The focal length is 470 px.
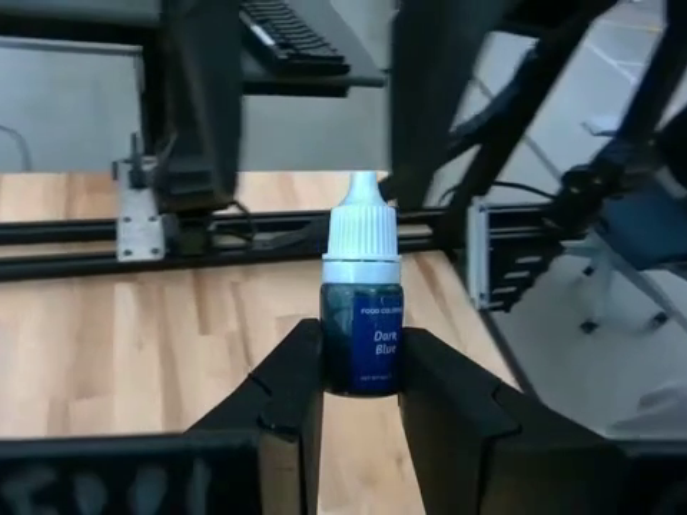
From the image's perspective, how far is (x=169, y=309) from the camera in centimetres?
52.0

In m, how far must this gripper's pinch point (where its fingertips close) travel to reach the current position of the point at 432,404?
0.030

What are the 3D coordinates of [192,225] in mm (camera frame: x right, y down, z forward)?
(-177, -38, 535)

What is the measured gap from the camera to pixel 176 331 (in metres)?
0.504

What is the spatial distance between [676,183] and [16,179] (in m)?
2.202

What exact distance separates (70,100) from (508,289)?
81.08 inches

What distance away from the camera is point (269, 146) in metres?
1.985

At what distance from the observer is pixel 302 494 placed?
0.071 metres

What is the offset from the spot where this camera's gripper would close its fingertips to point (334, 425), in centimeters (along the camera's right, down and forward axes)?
(-1.5, 15.4, 36.9)

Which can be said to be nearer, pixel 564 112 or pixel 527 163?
pixel 527 163

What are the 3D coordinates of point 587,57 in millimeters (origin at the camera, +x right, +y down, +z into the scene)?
(1894, -1553, 3674)

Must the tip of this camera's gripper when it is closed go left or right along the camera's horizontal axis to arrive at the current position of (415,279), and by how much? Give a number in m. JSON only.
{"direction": "right", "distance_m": 0.094}

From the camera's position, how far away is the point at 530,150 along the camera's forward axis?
262.4cm

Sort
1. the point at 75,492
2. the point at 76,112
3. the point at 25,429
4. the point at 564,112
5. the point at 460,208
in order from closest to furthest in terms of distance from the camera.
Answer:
1. the point at 75,492
2. the point at 25,429
3. the point at 460,208
4. the point at 76,112
5. the point at 564,112

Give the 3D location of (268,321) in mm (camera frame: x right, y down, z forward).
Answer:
(-89, 75, 543)

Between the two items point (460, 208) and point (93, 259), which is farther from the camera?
point (460, 208)

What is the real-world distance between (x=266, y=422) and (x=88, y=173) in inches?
26.23

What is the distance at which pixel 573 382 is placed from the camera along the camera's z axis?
5.583ft

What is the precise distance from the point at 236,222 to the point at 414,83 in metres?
0.515

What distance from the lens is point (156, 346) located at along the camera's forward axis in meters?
0.485

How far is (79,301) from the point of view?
1.632ft

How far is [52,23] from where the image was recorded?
62.7 cm

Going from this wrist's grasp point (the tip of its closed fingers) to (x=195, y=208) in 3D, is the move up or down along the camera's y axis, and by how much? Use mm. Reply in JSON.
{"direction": "up", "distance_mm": 73}

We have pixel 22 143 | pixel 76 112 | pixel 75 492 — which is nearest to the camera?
pixel 75 492

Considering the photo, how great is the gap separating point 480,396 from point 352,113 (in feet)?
7.808

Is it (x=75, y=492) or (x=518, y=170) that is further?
(x=518, y=170)

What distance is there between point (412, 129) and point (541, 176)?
260.2 centimetres
